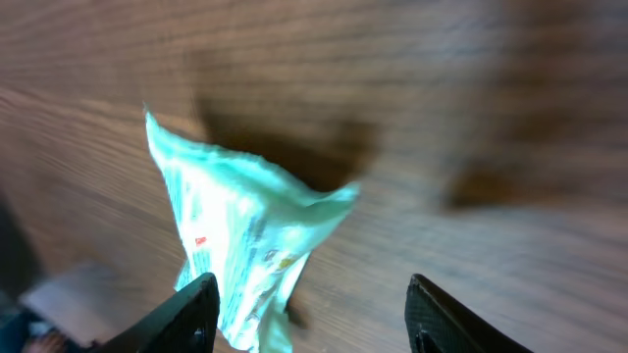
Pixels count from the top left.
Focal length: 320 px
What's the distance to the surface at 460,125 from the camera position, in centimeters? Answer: Estimated at 9.2 centimeters.
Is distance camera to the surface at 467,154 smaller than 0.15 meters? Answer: Yes
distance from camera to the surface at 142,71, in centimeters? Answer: About 14.4 centimeters from the camera.
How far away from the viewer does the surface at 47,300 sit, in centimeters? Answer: Depth: 44.6 centimeters.
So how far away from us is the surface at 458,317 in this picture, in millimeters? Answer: Looks like 67 millimeters.
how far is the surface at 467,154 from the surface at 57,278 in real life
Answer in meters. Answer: Roughly 0.464 meters in a straight line.
